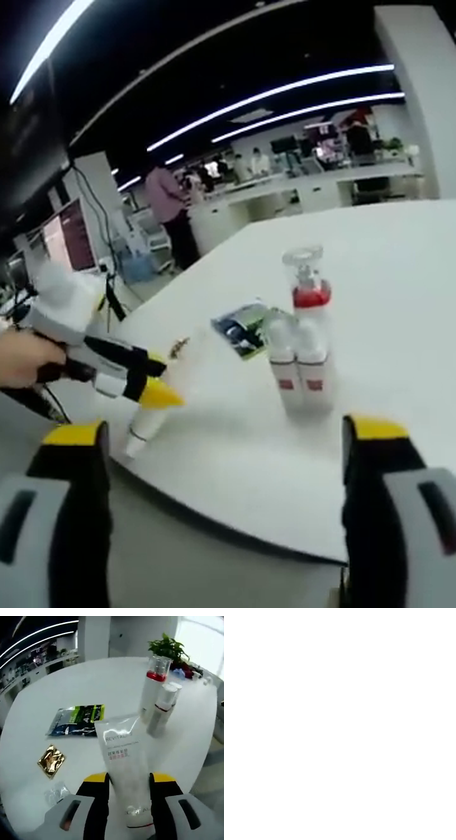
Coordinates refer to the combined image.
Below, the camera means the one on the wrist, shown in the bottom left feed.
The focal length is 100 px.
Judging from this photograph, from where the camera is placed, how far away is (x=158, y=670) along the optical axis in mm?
151

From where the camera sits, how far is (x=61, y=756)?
0.635 feet

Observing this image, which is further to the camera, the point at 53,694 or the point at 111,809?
the point at 53,694

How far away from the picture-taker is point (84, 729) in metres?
0.24

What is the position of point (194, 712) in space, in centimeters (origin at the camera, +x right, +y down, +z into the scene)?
(32.1, -6.4, 28.4)

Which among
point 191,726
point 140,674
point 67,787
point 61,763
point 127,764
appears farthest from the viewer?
point 140,674

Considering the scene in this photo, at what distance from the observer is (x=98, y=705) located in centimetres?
30.0

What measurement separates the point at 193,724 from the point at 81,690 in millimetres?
445

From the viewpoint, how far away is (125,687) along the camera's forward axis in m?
0.39

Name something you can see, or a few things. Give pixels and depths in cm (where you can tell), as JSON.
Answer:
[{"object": "counter", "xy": [51, 691], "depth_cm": 42.0}, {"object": "white squeeze tube", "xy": [126, 770], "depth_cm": 9.2}, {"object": "white table", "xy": [37, 709]}]

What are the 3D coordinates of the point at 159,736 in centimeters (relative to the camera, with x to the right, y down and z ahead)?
(11.5, 2.2, 21.9)

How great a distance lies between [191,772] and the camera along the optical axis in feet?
0.49

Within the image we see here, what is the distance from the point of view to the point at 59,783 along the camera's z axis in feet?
0.51

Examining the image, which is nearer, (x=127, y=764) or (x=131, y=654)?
(x=127, y=764)

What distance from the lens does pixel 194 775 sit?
14.2 centimetres

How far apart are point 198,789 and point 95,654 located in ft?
9.99

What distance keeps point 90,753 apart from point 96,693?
24.1cm

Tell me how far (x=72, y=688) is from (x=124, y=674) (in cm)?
29.6
